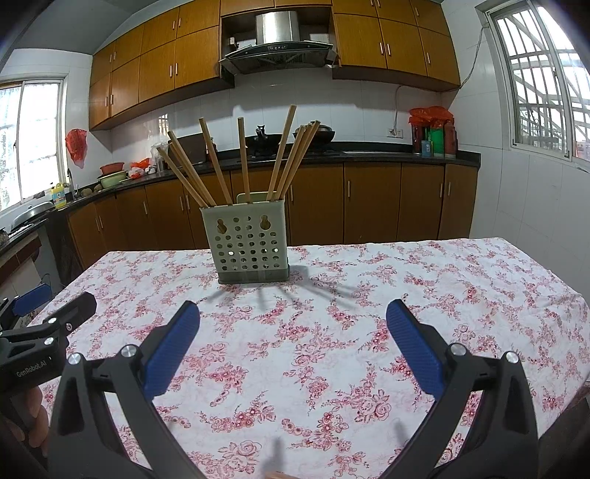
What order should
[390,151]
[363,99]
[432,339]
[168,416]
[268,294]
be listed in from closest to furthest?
[432,339] < [168,416] < [268,294] < [363,99] < [390,151]

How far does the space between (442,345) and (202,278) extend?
41.3 centimetres

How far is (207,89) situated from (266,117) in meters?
0.62

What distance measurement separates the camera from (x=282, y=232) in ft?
1.16

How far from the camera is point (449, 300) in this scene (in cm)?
29.0

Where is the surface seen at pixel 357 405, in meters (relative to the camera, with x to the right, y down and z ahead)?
(0.062, 0.162, 0.172)

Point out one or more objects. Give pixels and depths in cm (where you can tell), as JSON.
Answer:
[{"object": "chopsticks", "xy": [243, 158]}, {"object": "table", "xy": [443, 295], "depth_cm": 30.7}]

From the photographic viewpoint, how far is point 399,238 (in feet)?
5.24

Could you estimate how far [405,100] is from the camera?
1651mm

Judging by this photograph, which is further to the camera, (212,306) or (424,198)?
(424,198)

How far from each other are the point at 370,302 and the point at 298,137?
255 mm

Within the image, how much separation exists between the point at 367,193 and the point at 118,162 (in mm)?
2434

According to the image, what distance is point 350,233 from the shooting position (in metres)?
1.60

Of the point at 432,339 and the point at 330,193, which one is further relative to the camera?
the point at 330,193

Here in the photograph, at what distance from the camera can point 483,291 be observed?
29.1 cm

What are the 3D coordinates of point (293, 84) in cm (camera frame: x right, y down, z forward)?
(-0.2, -139.0, 166.7)

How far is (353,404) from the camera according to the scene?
173mm

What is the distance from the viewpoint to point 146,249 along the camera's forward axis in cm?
171.3
